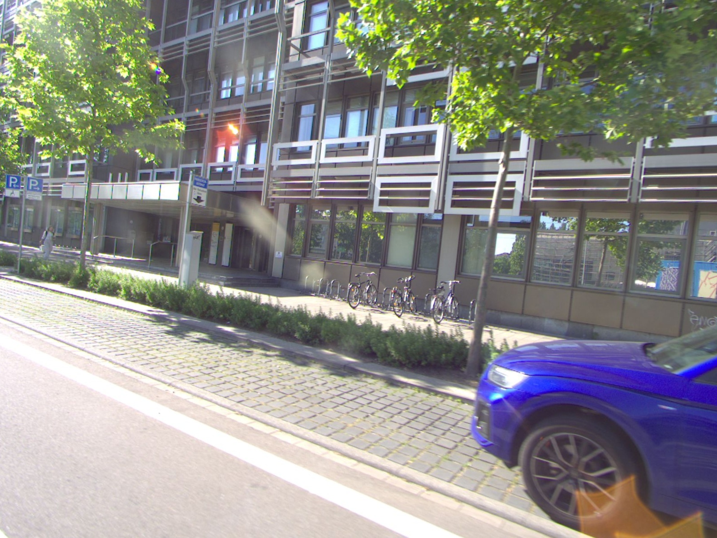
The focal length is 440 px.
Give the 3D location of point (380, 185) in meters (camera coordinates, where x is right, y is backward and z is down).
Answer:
(0.72, -14.56, -2.61)

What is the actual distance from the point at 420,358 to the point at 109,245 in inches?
1018

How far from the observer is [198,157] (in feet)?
86.1

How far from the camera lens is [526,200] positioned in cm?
1185

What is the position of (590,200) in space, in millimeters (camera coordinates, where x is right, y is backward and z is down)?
(5739, -10905, -1621)

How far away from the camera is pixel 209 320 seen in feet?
30.1

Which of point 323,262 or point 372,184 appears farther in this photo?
point 323,262

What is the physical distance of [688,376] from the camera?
2.76 metres

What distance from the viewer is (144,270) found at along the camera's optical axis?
18.9m

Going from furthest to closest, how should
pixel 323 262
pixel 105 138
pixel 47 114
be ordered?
1. pixel 323 262
2. pixel 105 138
3. pixel 47 114

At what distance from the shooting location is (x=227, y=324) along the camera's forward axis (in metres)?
8.96

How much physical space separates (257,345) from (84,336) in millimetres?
2665

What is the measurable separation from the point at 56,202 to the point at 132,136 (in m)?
23.8

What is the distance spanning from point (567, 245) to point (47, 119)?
1421 centimetres

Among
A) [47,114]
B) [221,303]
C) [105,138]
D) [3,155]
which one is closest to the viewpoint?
[221,303]

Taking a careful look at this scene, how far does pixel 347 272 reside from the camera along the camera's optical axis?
1639cm

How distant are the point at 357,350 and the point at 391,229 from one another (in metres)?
8.90

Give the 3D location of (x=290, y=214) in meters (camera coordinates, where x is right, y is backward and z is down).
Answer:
(-2.78, -18.25, -2.13)

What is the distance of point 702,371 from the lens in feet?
9.01

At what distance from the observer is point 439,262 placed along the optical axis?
46.9ft

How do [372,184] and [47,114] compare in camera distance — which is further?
[372,184]

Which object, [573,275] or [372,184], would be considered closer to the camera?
[573,275]

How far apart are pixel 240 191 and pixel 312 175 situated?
23.8 feet
